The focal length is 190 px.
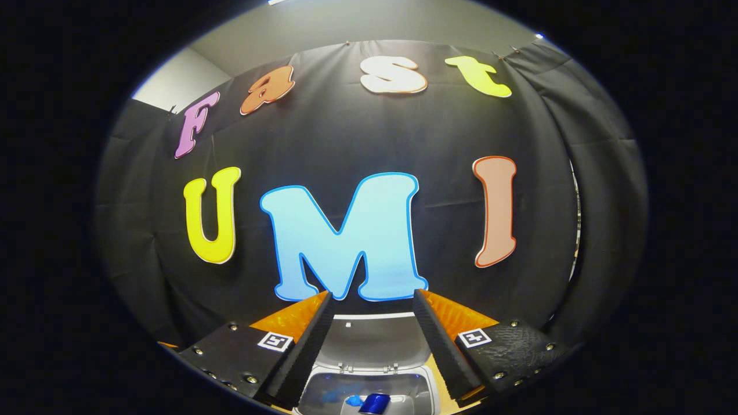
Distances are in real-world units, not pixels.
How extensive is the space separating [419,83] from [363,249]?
0.483 meters

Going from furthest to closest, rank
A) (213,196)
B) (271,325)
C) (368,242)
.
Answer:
(213,196), (368,242), (271,325)

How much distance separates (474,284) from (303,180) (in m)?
0.478

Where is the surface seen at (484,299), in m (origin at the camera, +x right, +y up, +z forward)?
(0.315, -0.270, 0.386)

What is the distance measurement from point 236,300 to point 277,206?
1.256 ft

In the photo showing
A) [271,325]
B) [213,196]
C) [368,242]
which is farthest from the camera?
[213,196]

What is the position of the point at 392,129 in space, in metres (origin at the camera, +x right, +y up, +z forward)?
(0.051, 0.192, 0.378)

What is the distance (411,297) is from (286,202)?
33.2cm

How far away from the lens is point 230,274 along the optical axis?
396mm

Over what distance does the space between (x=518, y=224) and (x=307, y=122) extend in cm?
58.6

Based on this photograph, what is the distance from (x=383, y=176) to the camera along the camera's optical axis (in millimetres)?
354

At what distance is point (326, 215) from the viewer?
1.197ft

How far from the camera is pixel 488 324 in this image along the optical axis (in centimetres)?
7.1

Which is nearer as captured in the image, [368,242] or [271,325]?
[271,325]

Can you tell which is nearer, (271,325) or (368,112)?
(271,325)

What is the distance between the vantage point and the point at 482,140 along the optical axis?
36.7 cm

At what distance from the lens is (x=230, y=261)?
0.392 metres

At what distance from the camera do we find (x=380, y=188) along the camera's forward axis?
0.351 metres

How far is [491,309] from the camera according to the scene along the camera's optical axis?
392mm

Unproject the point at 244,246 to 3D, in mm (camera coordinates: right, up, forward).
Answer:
(-306, -102, 386)

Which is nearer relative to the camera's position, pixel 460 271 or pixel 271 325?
pixel 271 325

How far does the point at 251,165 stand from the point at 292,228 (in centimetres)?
21.6

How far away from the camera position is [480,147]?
1.199 feet
